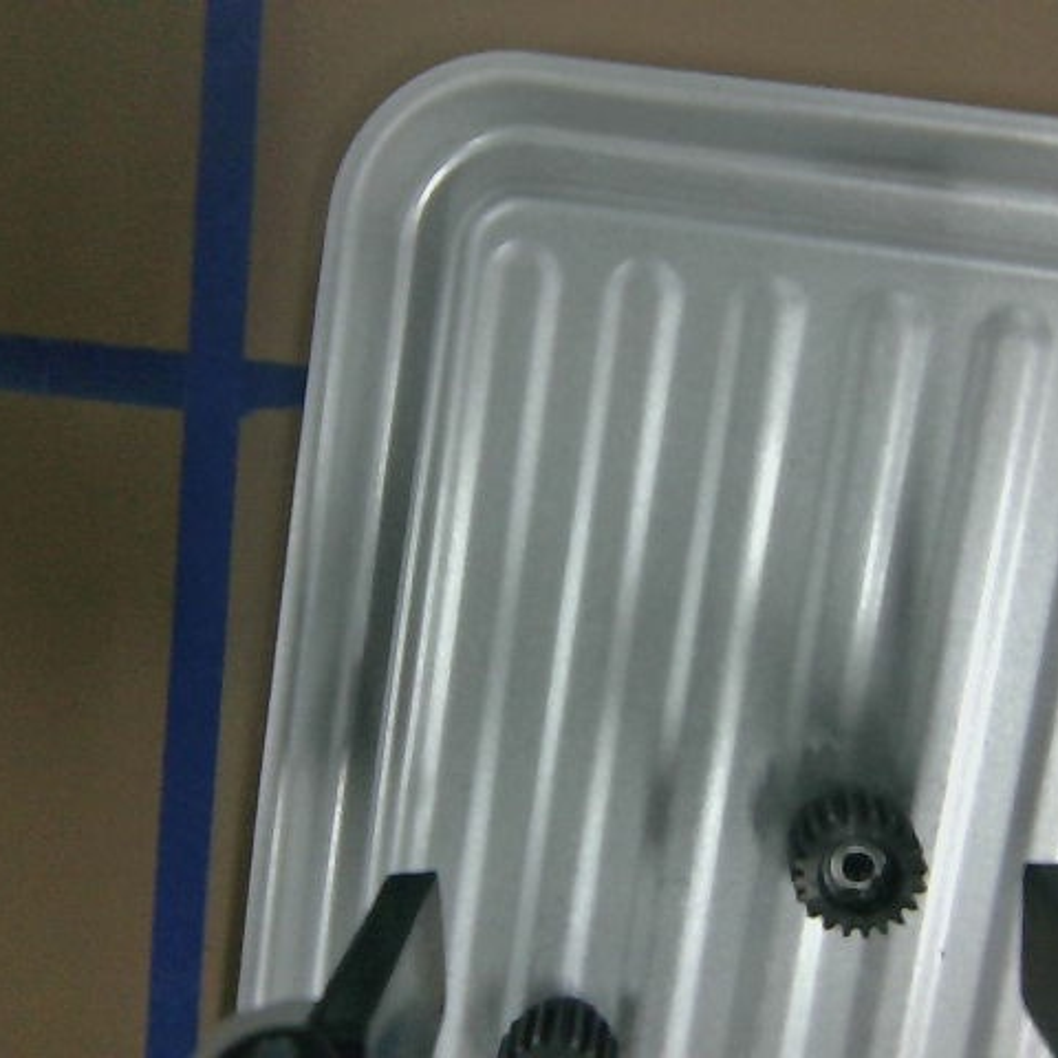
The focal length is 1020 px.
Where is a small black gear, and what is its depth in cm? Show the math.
Location: (854, 847)
Opposite edges: (821, 796), (887, 928)
Size in the image = sqrt((887 - 821)^2 + (928 - 796)^2) = 148 px
Real size ≈ 2.3 cm
Distance = focal length * real size / size in the image = 1020 * 2.3 / 148 = 15.9 cm
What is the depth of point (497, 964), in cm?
18.3
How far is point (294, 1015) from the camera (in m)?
0.18
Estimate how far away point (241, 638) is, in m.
0.18
